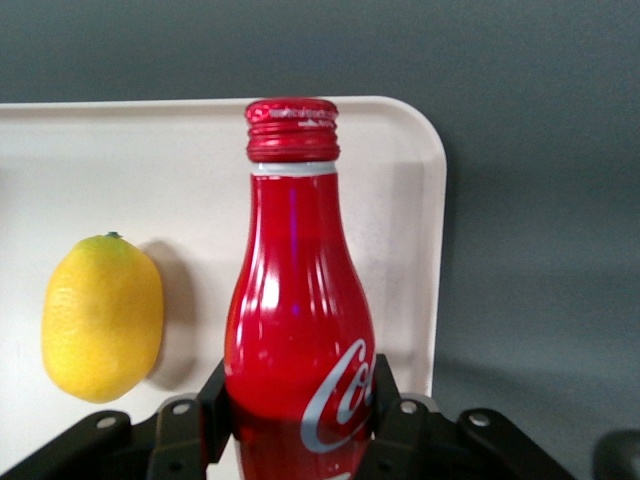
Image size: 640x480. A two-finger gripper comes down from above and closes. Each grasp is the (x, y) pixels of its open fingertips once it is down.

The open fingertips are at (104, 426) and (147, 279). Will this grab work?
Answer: No

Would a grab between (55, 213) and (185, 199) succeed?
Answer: No

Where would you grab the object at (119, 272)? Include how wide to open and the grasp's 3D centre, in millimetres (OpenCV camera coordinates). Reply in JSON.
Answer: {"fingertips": [[97, 226], [136, 401]], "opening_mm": 90, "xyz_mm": [-104, 36, 192]}

